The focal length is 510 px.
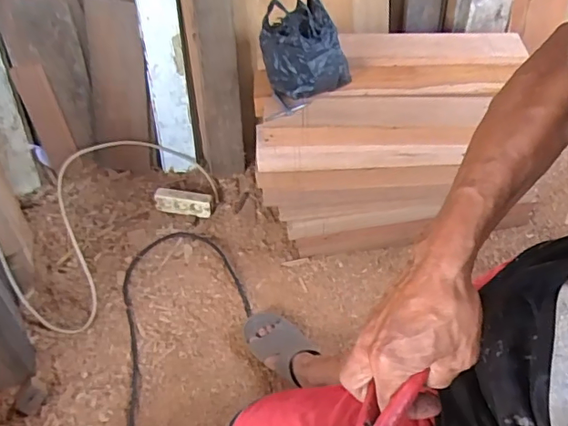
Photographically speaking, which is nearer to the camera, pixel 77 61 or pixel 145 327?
pixel 145 327

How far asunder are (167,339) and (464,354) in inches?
38.65

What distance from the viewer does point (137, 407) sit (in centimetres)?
117.6

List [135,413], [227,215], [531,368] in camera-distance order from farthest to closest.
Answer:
[227,215] > [135,413] > [531,368]

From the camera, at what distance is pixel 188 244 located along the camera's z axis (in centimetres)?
137.6

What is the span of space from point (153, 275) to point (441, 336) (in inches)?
42.51

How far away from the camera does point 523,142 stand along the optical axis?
38.1 cm

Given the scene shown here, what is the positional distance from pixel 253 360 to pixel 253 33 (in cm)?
80.6

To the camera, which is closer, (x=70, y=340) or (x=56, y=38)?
(x=70, y=340)

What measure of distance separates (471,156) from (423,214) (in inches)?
36.05

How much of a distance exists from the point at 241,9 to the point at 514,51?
2.277ft

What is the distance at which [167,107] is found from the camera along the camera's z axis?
1429 mm

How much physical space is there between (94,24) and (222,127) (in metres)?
0.409

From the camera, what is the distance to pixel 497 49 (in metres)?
1.206

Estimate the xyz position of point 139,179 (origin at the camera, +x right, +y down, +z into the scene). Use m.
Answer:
(-0.413, -0.099, 1.528)

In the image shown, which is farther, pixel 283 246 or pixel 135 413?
pixel 283 246

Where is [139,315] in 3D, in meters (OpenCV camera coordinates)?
(-0.344, 0.244, 1.275)

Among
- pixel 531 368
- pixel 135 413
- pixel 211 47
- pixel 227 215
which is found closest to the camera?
pixel 531 368

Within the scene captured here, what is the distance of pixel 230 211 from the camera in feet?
4.741

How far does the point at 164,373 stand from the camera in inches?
47.34

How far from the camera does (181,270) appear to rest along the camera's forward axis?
133.6 cm

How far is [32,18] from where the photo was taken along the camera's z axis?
1295 mm

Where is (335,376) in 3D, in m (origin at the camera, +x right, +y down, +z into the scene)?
(0.111, 0.347, 1.088)
